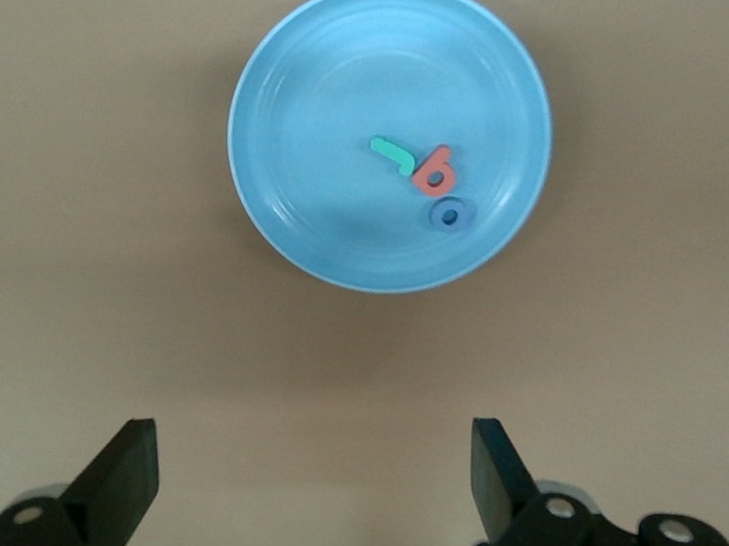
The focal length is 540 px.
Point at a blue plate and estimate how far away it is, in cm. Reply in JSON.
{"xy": [405, 64], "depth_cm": 32.5}
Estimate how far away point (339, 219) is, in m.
0.364
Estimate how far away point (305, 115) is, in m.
0.337
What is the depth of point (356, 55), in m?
0.323
